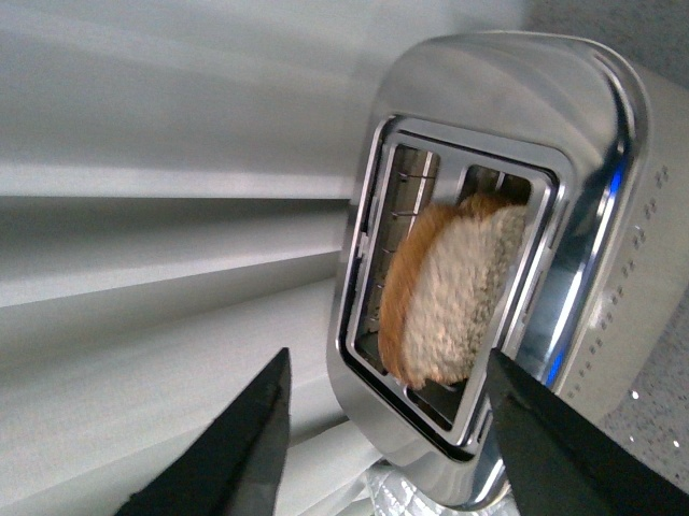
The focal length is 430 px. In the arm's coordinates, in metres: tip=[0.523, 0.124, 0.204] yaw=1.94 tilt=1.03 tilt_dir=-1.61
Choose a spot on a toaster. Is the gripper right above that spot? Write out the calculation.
Toaster: pixel (581, 214)
Where the gripper would land: (613, 297)
Gap right in the picture ≈ -0.015 m
Gap up in the picture ≈ 0.030 m
Picture right, in the arm's axes = (cos(yaw), sin(yaw)) = (cos(1.94), sin(1.94)) = (-0.361, 0.933)
Picture up, in the arm's axes = (-sin(yaw), cos(yaw)) = (-0.933, -0.361)
Move = gap right * picture right + gap up * picture up = -0.015 * (-0.361, 0.933) + 0.030 * (-0.933, -0.361) = (-0.023, -0.025) m
Target = tip + move = (0.523, 0.124) + (-0.023, -0.025) = (0.500, 0.099) m
Length of the move = sqrt((-0.023)^2 + (-0.025)^2) = 0.034 m
Lined up (within 0.02 m)? 0.034 >= 0.02, so no
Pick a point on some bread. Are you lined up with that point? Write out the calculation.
Bread: pixel (451, 291)
Where the gripper would land: (613, 297)
Gap right in the picture ≈ -0.062 m
Gap up in the picture ≈ -0.008 m
Picture right, in the arm's axes = (cos(yaw), sin(yaw)) = (cos(1.94), sin(1.94)) = (-0.361, 0.933)
Picture up, in the arm's axes = (-sin(yaw), cos(yaw)) = (-0.933, -0.361)
Move = gap right * picture right + gap up * picture up = -0.062 * (-0.361, 0.933) + (-0.008) * (-0.933, -0.361) = (0.030, -0.055) m
Target = tip + move = (0.523, 0.124) + (0.030, -0.055) = (0.553, 0.069) m
Length of the move = sqrt(0.030^2 + (-0.055)^2) = 0.063 m
Lined up (within 0.02 m)? 0.063 >= 0.02, so no
